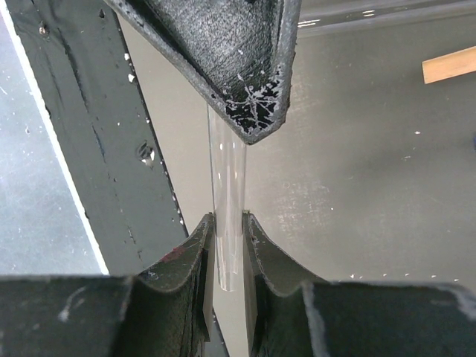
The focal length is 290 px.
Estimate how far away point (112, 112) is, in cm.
26.2
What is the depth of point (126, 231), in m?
0.292
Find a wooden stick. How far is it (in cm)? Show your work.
Location: (457, 63)
Endpoints: (447, 54), (453, 76)
Size in pixels = sqrt((453 - 447)^2 + (76 - 54)^2) = 23 px
True size ≈ 1.2 cm
Depth = focal length * true size / size in pixels = 290 * 1.2 / 23 = 15.1 cm
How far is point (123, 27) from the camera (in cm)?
23.7
